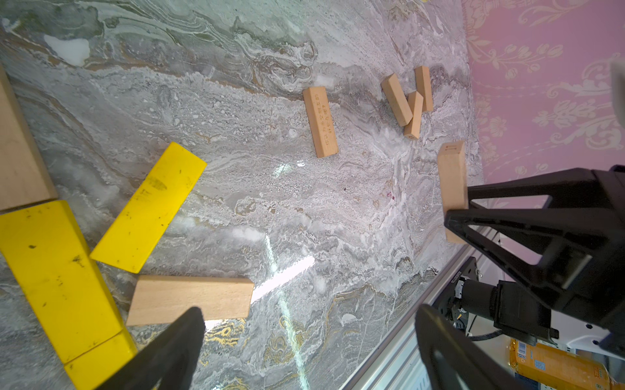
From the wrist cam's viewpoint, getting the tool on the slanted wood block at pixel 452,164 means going up.
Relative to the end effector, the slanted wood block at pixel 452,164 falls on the right.
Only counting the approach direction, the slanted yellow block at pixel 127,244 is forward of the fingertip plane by fifty-seven millimetres.
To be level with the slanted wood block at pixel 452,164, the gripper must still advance eighty-eight millimetres.
